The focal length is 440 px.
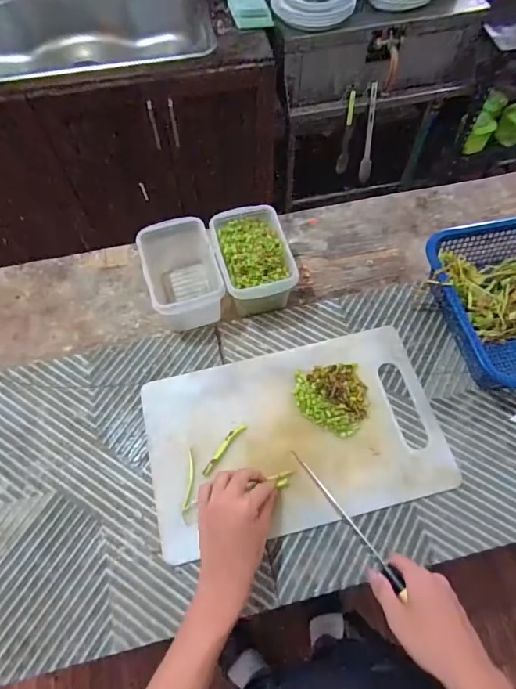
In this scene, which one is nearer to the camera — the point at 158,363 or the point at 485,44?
the point at 158,363

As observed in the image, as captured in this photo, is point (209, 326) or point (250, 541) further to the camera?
point (209, 326)

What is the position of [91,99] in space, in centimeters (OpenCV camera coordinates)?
(-46.6, -68.1, 122.8)

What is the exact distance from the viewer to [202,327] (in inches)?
27.59

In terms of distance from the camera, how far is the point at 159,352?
0.680 metres

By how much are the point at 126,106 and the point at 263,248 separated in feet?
2.897

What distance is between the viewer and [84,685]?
1289 mm

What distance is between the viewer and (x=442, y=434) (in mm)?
604

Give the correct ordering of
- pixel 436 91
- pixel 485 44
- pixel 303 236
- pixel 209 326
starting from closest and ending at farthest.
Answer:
pixel 209 326, pixel 303 236, pixel 485 44, pixel 436 91

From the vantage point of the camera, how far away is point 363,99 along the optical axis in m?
1.296

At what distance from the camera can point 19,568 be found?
1.815 feet

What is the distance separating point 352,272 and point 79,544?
1.873 ft

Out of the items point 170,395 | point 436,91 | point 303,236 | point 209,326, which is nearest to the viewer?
point 170,395

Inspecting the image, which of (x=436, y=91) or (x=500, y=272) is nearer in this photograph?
(x=500, y=272)

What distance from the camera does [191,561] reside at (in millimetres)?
552

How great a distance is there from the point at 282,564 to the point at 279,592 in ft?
0.099

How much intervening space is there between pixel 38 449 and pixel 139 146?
1028 millimetres

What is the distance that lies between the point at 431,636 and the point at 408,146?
4.884ft

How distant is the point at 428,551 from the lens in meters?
0.550

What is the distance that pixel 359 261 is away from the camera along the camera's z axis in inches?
29.89

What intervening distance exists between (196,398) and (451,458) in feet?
1.176

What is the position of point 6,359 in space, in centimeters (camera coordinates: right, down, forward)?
(-39.2, 2.4, 68.7)

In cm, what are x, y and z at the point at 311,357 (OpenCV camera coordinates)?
(8.0, 1.9, 65.6)
